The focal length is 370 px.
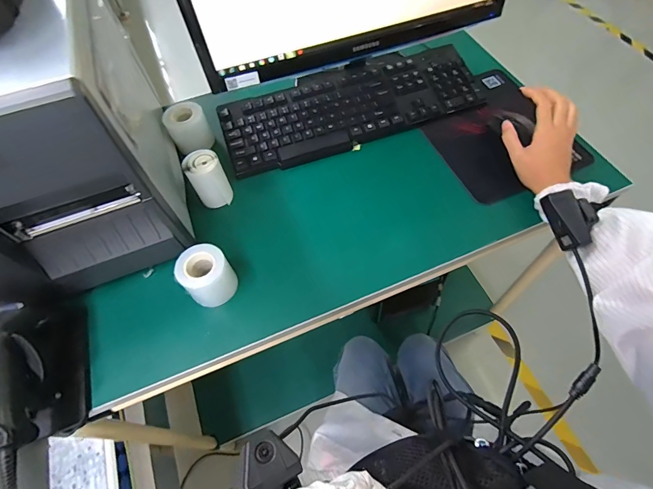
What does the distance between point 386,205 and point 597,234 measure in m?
0.29

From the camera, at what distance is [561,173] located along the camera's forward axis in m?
0.49

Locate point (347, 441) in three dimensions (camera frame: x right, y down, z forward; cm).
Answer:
(3.4, 30.7, 57.6)

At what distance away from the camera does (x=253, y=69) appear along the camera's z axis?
0.57 metres

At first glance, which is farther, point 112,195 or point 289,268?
point 289,268

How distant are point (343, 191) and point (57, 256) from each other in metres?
0.39

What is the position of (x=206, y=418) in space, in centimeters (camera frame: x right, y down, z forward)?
(-29.8, 43.5, 93.4)

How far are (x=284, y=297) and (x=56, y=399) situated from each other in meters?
0.29

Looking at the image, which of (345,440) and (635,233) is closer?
(635,233)

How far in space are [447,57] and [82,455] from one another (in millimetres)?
1000

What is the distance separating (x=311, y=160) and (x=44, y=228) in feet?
1.19

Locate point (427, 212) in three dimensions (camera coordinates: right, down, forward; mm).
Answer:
(164, -51, 591)

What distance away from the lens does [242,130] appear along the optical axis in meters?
0.60

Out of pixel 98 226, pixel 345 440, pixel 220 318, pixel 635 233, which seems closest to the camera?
pixel 635 233

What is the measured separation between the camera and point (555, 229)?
436 mm

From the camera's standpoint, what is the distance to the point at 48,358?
430 millimetres

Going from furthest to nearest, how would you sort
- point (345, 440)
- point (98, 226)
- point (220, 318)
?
point (345, 440) → point (220, 318) → point (98, 226)

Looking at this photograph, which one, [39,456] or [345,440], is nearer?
[39,456]

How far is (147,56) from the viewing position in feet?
7.13

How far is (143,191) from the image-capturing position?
0.39 meters

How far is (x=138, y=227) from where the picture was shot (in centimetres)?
45.6

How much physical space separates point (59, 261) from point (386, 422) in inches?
19.42

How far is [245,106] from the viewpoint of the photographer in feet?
2.04
